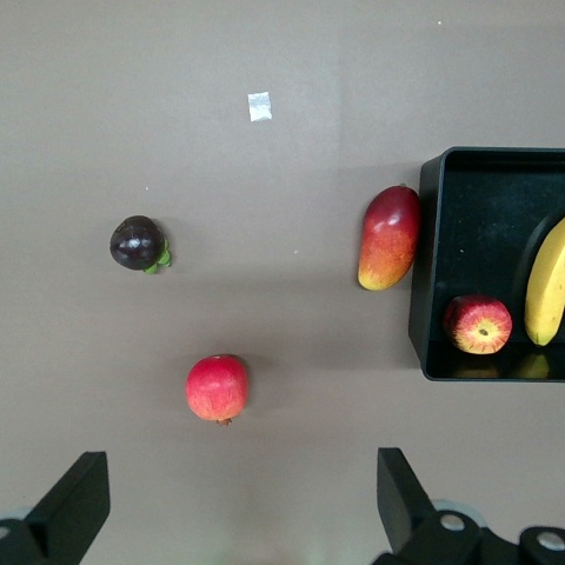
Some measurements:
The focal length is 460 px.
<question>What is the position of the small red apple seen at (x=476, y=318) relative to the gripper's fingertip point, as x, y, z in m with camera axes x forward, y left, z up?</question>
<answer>(0.347, -0.237, 0.028)</answer>
